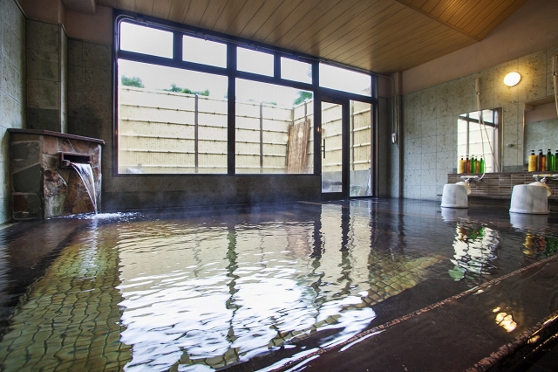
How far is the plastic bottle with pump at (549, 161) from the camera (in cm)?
377.7
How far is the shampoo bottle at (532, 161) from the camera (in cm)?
392.4
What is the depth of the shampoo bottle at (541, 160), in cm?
383.4
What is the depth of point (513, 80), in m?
4.320
